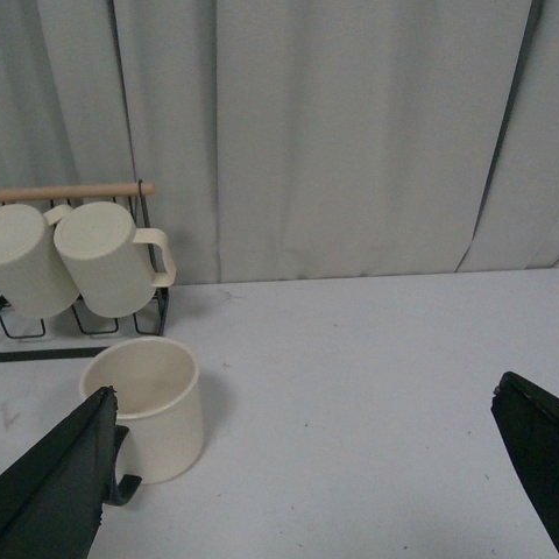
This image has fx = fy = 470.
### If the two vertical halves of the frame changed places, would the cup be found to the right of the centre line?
yes

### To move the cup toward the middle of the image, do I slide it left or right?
right

